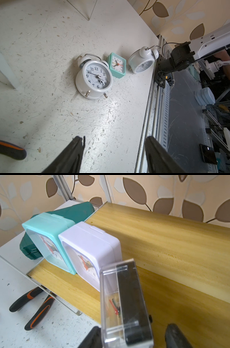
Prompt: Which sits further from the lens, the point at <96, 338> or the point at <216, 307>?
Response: Measured from the camera, the farther of the point at <216, 307> and the point at <96, 338> is the point at <216, 307>.

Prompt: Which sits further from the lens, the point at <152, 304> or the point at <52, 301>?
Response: Measured from the camera, the farther of the point at <52, 301> and the point at <152, 304> is the point at <52, 301>.

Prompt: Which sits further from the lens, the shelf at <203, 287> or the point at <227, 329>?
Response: Measured from the camera, the farther of the point at <227, 329> and the shelf at <203, 287> is the shelf at <203, 287>.

